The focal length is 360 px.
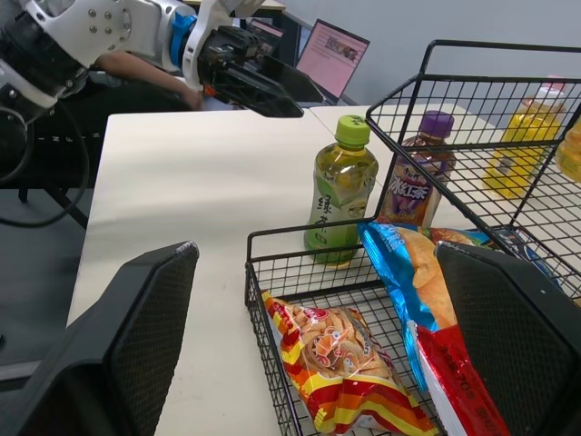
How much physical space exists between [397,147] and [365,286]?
181mm

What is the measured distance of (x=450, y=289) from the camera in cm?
9.7

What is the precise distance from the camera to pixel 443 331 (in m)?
0.224

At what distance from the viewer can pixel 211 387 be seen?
0.878 feet

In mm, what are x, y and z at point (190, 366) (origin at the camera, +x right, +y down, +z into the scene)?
(-81, 115, 279)

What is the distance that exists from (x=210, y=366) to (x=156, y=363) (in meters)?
0.229

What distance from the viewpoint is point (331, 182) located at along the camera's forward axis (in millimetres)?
320

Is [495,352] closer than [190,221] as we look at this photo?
Yes

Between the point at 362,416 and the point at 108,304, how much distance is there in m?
0.225

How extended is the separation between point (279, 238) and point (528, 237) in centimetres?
26.0

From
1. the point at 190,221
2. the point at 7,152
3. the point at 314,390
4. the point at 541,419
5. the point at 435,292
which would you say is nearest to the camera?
the point at 541,419

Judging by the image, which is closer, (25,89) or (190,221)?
(25,89)

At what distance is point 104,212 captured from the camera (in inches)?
16.37

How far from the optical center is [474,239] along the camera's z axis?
0.289m

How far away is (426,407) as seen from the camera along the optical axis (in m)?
0.262

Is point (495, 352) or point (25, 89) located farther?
point (25, 89)

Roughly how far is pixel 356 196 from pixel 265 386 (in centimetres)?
17.8

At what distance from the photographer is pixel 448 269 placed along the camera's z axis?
0.097 meters

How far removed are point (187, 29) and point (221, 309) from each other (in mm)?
251

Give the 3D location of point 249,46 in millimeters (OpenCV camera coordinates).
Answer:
(-38, -152, 307)

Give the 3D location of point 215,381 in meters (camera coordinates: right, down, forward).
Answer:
(-0.060, 0.124, 0.272)

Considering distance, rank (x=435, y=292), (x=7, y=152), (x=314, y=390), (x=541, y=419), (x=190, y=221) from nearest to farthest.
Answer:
(x=541, y=419)
(x=314, y=390)
(x=435, y=292)
(x=7, y=152)
(x=190, y=221)

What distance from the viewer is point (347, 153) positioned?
1.037 ft
